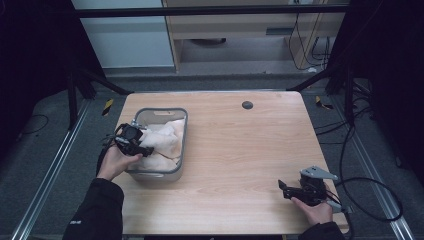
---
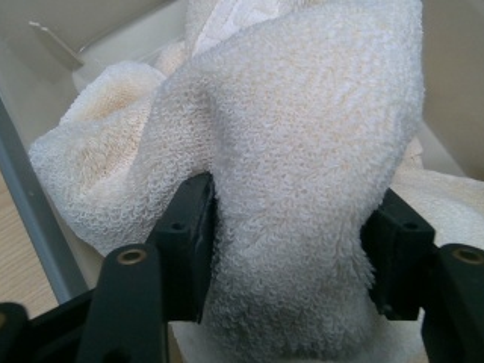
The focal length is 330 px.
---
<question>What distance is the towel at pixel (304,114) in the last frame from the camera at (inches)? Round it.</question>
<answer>About 3 inches.</answer>
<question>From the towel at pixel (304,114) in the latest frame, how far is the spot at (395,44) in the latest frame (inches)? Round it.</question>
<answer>About 1 inch.</answer>
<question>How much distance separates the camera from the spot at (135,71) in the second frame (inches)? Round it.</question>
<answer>About 5 inches.</answer>
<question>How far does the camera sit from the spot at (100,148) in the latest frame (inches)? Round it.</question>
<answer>About 4 inches.</answer>
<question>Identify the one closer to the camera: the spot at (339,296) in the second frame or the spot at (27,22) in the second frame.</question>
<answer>The spot at (339,296) in the second frame.</answer>
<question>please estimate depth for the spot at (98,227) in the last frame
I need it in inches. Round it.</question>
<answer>About 4 inches.</answer>
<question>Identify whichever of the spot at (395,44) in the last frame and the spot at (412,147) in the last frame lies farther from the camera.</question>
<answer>The spot at (412,147) in the last frame.</answer>
